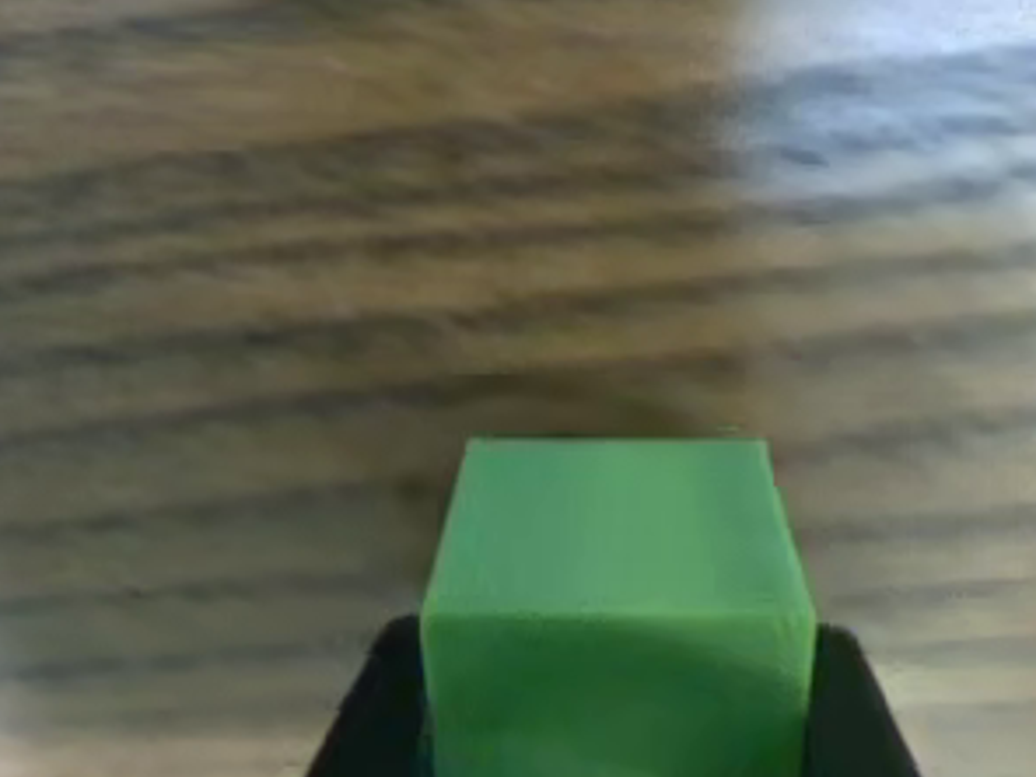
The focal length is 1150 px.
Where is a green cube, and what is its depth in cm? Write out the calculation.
Position in the image: (617, 624)
Edges: (428, 673), (806, 673)
Size in the image = 806 − 428 = 378 px
Real size ≈ 2.7 cm
Distance = focal length × real size ÷ size in the image = 1150 × 2.7 ÷ 378 = 8.2 cm
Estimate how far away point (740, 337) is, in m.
0.100
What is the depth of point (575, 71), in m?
0.091
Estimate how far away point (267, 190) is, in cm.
9.3
